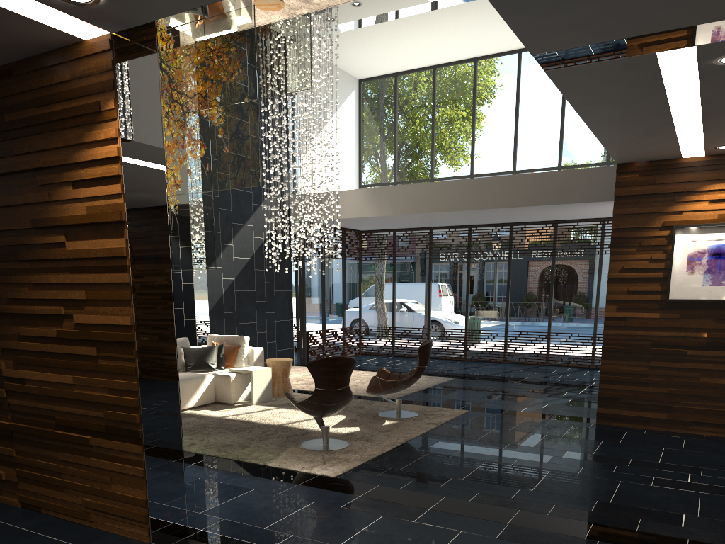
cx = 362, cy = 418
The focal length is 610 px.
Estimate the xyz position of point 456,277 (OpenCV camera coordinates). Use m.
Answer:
(1.99, -2.99, 12.93)

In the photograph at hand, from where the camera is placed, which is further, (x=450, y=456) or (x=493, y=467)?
(x=450, y=456)

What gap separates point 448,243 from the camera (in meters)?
12.9

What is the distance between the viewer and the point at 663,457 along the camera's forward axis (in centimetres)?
562

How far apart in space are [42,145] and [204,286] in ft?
21.0

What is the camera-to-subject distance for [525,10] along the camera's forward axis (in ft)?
9.49

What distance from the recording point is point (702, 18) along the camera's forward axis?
2.97m

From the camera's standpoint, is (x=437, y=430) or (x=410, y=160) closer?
(x=437, y=430)

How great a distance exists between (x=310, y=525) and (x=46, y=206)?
99.0 inches

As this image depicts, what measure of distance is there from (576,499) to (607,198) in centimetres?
642

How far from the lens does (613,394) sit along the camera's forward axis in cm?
683

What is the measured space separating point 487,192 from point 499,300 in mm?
2961

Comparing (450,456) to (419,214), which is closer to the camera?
(450,456)

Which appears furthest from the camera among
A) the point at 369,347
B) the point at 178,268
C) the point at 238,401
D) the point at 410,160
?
the point at 369,347

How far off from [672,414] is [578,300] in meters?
5.75

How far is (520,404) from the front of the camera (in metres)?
8.21

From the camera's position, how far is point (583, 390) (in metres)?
9.31

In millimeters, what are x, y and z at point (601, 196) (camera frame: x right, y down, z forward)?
(3601, -3346, 9199)

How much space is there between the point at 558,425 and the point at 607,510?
2.77m

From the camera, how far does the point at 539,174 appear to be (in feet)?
31.4

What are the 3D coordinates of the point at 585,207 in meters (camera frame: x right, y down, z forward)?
(3.59, -3.40, 9.82)

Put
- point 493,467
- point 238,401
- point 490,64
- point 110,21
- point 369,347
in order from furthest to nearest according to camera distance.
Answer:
point 369,347 → point 490,64 → point 238,401 → point 493,467 → point 110,21

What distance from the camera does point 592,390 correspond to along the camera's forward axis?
30.5 feet
